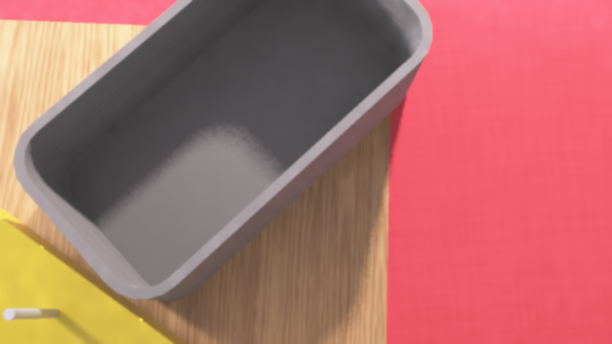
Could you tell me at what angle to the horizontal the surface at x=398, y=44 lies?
90°
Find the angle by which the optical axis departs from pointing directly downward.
11°
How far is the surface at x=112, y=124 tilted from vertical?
0°
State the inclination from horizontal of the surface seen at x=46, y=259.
1°
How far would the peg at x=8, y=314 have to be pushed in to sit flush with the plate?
0.061 meters
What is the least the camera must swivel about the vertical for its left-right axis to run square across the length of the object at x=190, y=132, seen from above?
44°
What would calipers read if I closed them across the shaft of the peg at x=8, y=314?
0.005 meters
